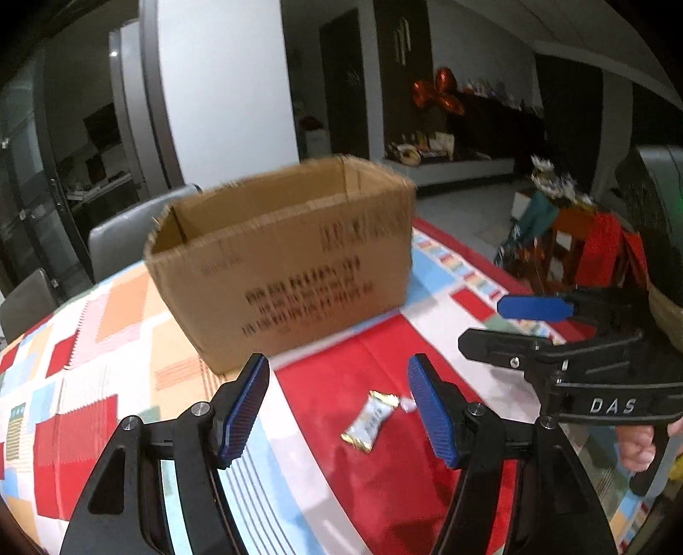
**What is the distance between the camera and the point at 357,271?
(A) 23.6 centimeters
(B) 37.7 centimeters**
(A)

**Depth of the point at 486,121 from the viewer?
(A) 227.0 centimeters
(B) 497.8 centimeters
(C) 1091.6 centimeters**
(A)

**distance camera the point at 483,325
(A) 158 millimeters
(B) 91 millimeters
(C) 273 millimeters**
(C)

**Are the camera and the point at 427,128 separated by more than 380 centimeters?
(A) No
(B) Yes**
(A)

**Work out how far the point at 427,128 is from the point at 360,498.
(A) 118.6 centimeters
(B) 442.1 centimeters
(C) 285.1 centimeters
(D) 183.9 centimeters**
(C)

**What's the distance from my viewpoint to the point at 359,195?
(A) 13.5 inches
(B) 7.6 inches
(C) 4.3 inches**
(B)

